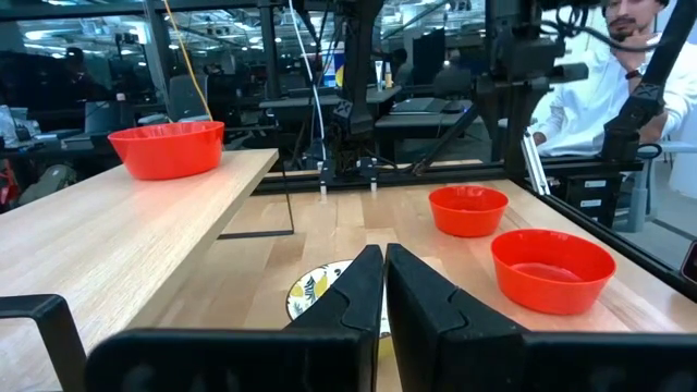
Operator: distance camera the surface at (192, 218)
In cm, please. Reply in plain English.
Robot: Measured from the camera, the surface at (192, 218) is 26.7 centimetres away.
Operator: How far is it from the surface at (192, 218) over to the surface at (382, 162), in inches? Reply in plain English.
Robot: The straight-line distance between the surface at (192, 218) and the surface at (382, 162) is 23.6 inches.
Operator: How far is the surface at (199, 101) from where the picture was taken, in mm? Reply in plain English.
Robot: Seen from the camera, the surface at (199, 101) lies at a depth of 2644 millimetres.
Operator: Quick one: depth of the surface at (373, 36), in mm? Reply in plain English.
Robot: From the lens, the surface at (373, 36) is about 654 millimetres away.
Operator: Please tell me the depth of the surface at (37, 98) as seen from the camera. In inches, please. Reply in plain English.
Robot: The estimated depth of the surface at (37, 98) from the camera is 116.2 inches.
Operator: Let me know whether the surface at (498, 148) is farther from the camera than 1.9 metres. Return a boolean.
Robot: false
